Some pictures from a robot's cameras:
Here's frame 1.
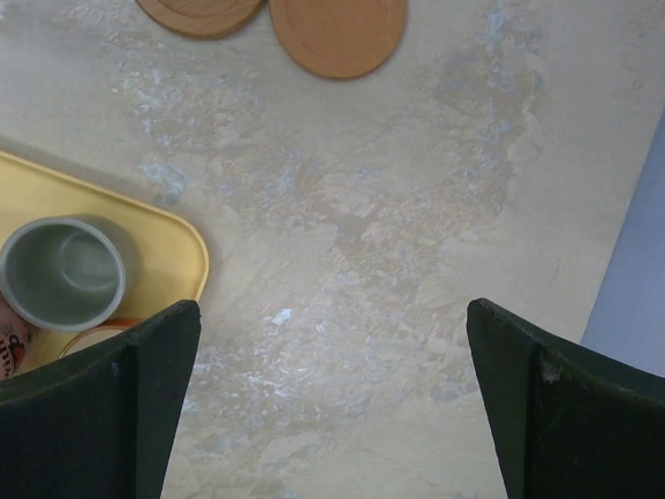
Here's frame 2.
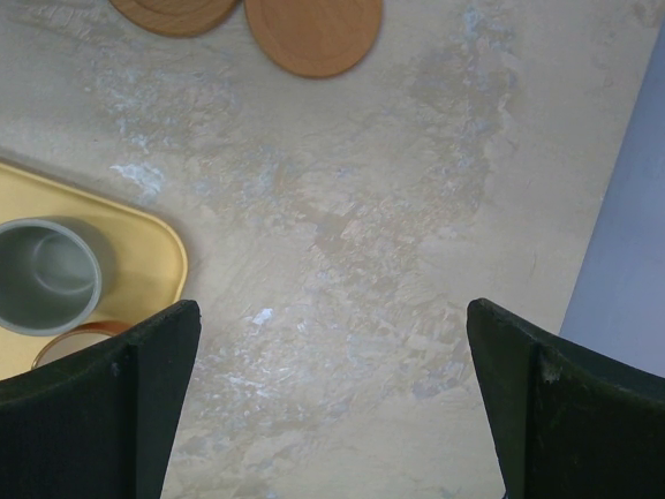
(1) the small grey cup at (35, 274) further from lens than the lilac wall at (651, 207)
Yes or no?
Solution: no
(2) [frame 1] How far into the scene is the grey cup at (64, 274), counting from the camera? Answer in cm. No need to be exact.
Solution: The grey cup at (64, 274) sits about 29 centimetres away.
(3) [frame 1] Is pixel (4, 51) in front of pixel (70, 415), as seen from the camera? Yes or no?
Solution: no
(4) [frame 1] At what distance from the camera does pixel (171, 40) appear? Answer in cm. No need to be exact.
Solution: The camera is 29 centimetres from pixel (171, 40).
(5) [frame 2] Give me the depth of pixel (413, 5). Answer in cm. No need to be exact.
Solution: Close to 31 centimetres.
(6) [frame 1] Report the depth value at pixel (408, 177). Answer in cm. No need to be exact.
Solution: Maybe 33 centimetres.
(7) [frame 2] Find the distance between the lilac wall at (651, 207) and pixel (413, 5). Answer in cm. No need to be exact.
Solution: Around 24 centimetres.
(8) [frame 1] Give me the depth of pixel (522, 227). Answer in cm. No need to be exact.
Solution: 35 centimetres or so.
